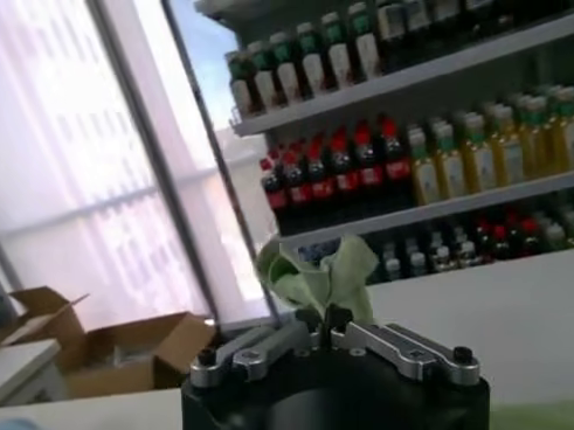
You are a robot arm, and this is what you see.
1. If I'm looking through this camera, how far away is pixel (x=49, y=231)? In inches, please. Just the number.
89.5
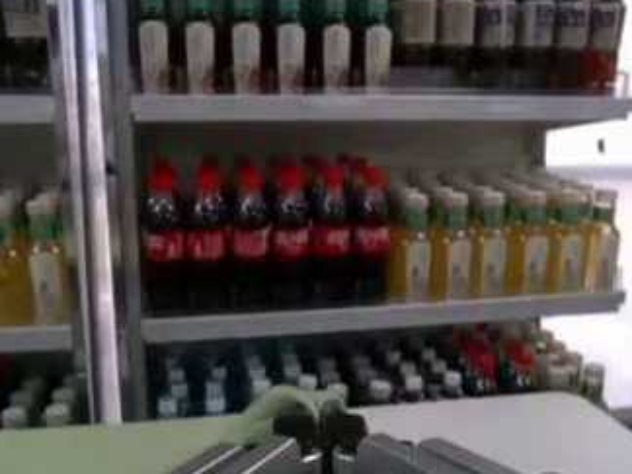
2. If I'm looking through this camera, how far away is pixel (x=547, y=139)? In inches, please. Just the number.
60.1
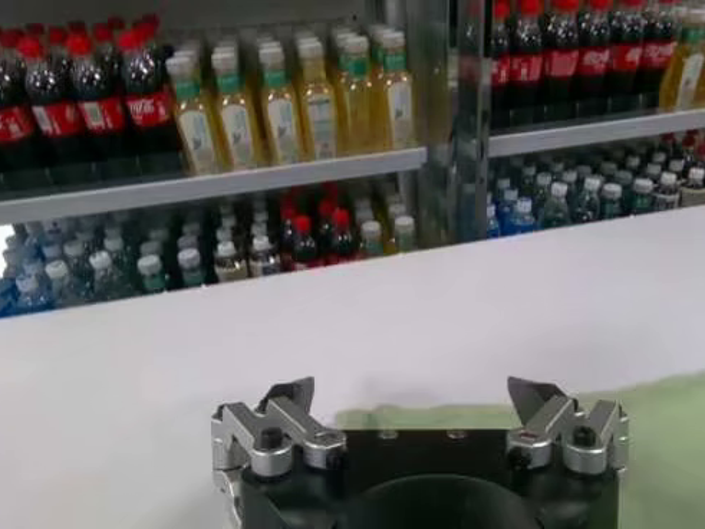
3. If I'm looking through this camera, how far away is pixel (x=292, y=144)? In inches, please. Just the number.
34.3
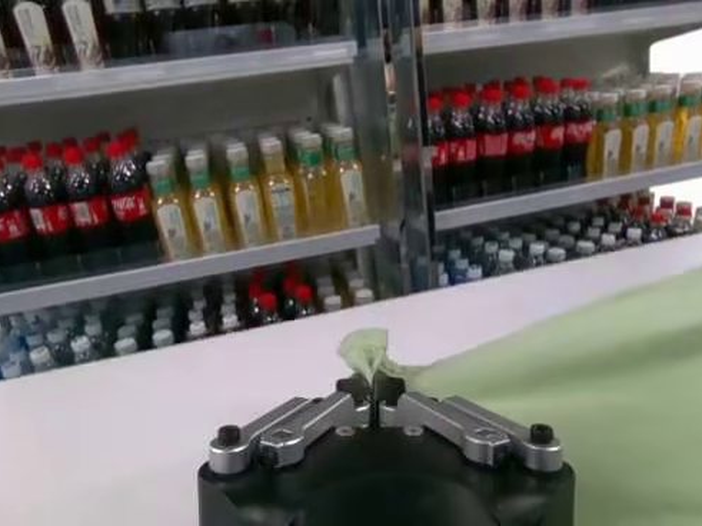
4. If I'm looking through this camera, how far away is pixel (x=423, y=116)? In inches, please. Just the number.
33.4
